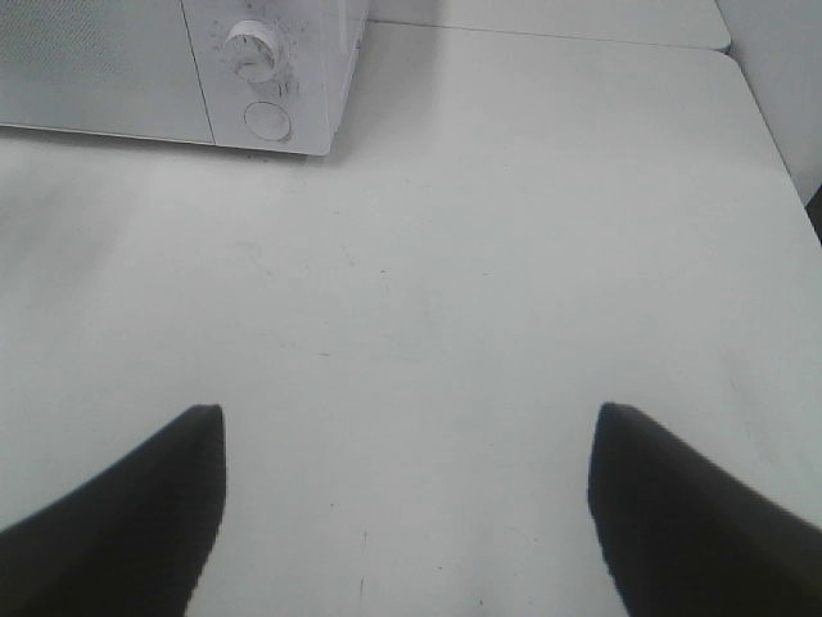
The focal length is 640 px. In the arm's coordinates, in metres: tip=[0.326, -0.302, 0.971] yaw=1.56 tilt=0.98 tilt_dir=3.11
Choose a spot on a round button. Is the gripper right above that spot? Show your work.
Round button: at (266, 121)
Spot straight below the gripper: below the image
Gap right in the image ≈ -0.098 m
Gap up in the image ≈ 0.345 m
Image right, in the arm's axes = (cos(yaw), sin(yaw)) = (cos(1.56), sin(1.56)) = (0.011, 1.000)
Image up, in the arm's axes = (-sin(yaw), cos(yaw)) = (-1.000, 0.011)
Move = gap right × image right + gap up × image up = -0.098 × (0.011, 1.000) + 0.345 × (-1.000, 0.011) = (-0.346, -0.094) m
Goal = tip + move = (0.326, -0.302) + (-0.346, -0.094) = (-0.020, -0.396) m
Length of the move = √((-0.346)² + (-0.094)²) = 0.359 m
Lined up (within 0.02 m)? 0.359 ≥ 0.02, so no
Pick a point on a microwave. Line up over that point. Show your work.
Microwave: at (235, 73)
Spot straight below the gripper: below the image
Gap right in the image ≈ -0.115 m
Gap up in the image ≈ 0.349 m
Image right, in the arm's axes = (cos(yaw), sin(yaw)) = (cos(1.56), sin(1.56)) = (0.011, 1.000)
Image up, in the arm's axes = (-sin(yaw), cos(yaw)) = (-1.000, 0.011)
Move = gap right × image right + gap up × image up = -0.115 × (0.011, 1.000) + 0.349 × (-1.000, 0.011) = (-0.350, -0.111) m
Goal = tip + move = (0.326, -0.302) + (-0.350, -0.111) = (-0.024, -0.413) m
Length of the move = √((-0.350)² + (-0.111)²) = 0.367 m
Already lined up (within 0.02 m)? 0.367 ≥ 0.02, so no
